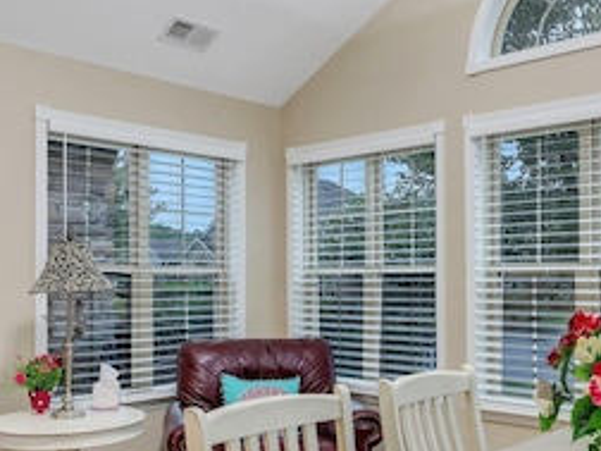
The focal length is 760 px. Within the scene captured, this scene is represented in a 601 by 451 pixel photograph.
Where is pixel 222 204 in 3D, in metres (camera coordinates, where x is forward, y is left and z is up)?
(5.25, 0.49, 0.13)

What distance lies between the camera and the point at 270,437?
1825 millimetres

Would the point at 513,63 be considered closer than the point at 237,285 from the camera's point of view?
Yes

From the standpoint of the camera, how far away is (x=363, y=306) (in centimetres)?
494

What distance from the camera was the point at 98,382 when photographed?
412 centimetres

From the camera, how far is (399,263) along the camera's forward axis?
4.73m

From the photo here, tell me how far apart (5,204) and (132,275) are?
0.84 meters

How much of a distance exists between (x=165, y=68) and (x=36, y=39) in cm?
75

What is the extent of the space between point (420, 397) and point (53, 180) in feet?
9.59

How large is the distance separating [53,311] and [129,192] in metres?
0.85

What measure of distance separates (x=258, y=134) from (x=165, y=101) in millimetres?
718

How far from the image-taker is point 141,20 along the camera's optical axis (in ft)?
14.5

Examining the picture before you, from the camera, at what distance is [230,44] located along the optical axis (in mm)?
4788

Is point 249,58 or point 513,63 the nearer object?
point 513,63

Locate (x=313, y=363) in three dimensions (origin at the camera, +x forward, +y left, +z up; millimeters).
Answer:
(4601, -95, -842)

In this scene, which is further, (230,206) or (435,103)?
(230,206)

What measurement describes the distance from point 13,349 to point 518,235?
275cm

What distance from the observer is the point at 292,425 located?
1.86 meters

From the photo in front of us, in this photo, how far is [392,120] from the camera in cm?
470

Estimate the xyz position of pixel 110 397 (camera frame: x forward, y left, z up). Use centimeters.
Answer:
(406, 95, -89)

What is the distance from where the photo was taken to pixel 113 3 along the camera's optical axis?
4262 millimetres
